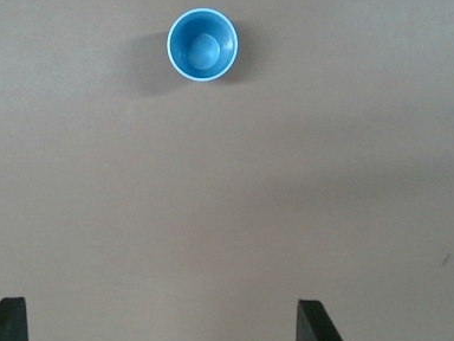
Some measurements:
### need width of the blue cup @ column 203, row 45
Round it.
8 cm.

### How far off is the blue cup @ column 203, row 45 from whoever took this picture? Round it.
59 cm.

